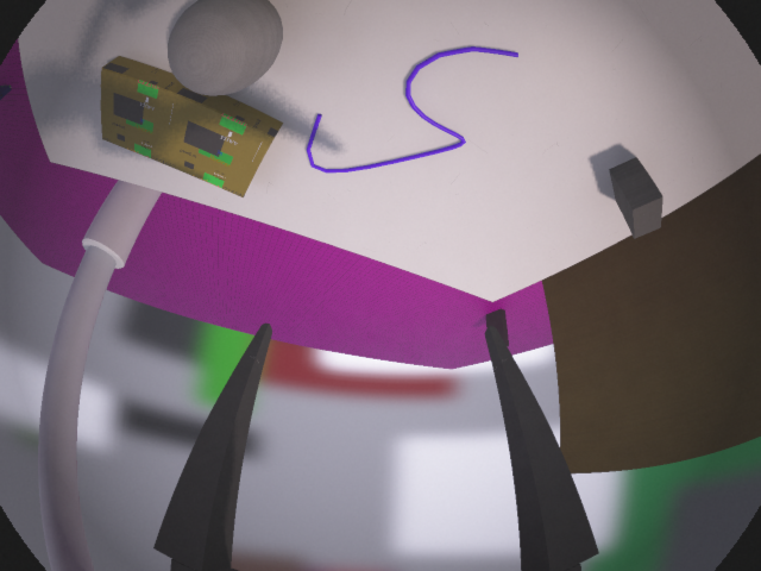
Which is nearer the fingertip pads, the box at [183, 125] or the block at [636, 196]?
box
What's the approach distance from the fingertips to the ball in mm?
28
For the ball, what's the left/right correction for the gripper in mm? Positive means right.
-59
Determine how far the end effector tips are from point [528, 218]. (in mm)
188
